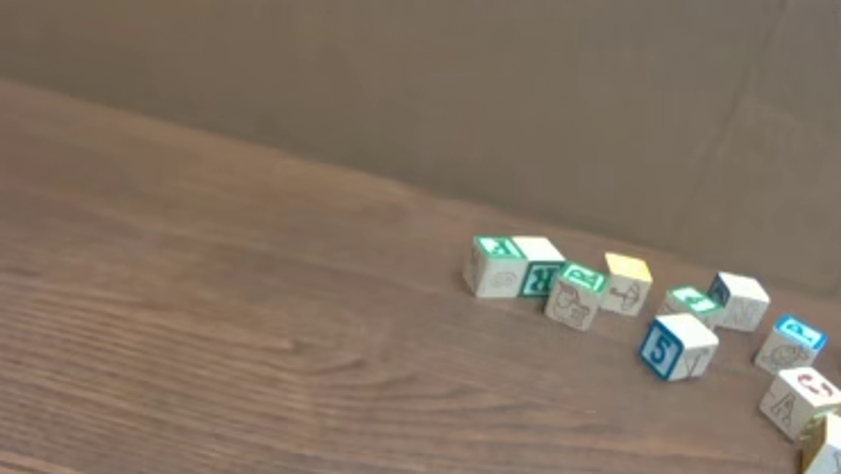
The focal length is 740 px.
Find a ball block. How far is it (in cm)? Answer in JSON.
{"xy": [676, 350], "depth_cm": 44.6}
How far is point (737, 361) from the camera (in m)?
0.498
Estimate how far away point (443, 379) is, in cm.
40.4
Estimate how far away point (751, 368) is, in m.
0.493
